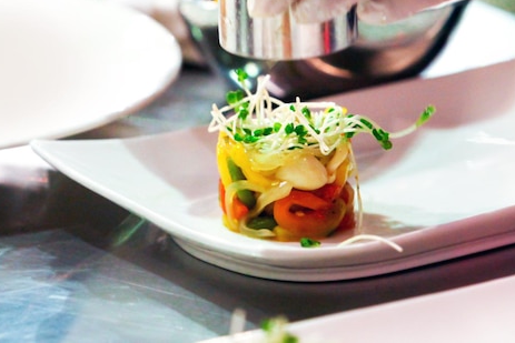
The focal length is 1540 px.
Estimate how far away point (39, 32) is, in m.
0.837
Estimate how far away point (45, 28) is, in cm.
84.1
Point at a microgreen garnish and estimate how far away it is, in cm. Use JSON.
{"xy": [294, 122], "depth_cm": 65.8}
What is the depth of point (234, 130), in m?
0.658
